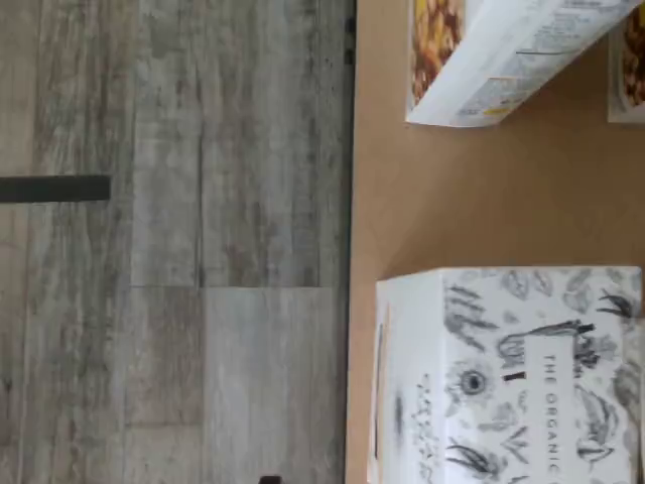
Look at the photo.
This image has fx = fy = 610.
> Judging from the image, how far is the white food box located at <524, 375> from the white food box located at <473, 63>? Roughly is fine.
Somewhere around 150 mm.
